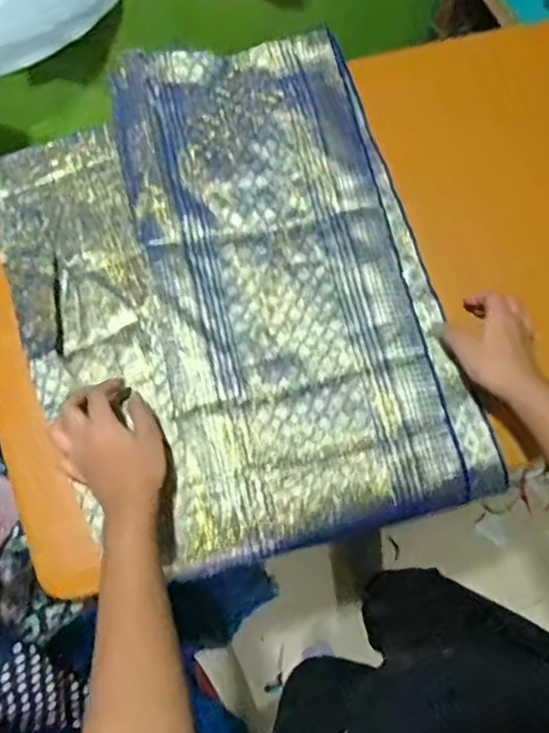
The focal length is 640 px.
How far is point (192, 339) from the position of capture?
62.4 centimetres

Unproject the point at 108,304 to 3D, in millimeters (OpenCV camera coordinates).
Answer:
(-168, -63, 658)

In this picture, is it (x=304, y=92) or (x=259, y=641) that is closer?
(x=304, y=92)

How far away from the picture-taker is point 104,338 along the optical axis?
64.7 centimetres

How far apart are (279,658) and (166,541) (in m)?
0.802

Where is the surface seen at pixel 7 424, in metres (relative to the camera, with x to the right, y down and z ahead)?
(-0.262, 0.058, 0.638)

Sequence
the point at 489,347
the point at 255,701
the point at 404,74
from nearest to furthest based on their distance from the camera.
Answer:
1. the point at 489,347
2. the point at 404,74
3. the point at 255,701

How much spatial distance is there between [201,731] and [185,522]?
0.798 metres

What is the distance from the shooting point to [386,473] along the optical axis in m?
0.602

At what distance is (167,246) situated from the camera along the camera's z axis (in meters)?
0.646

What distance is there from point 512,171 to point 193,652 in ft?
3.353

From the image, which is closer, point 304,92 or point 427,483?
point 427,483

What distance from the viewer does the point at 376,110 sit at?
718 mm

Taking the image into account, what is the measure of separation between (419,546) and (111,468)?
902mm

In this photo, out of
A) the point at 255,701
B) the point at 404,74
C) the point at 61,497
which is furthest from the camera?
the point at 255,701

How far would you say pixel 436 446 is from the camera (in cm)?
61.0

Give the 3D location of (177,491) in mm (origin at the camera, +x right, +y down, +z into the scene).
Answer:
(-88, 115, 588)

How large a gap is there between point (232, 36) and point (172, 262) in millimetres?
615

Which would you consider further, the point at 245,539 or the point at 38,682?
the point at 38,682

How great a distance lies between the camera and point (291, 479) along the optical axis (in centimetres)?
59.3

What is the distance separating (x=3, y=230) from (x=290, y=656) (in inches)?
38.39

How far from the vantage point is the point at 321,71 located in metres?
0.726

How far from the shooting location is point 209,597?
4.181ft
